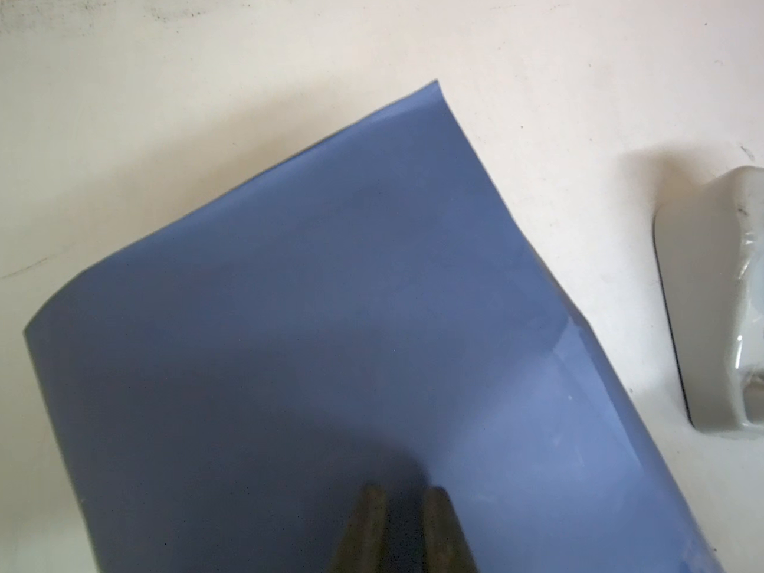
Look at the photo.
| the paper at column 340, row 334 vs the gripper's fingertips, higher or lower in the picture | Higher. |
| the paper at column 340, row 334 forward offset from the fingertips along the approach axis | 1 inch. |
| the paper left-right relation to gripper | Left. |
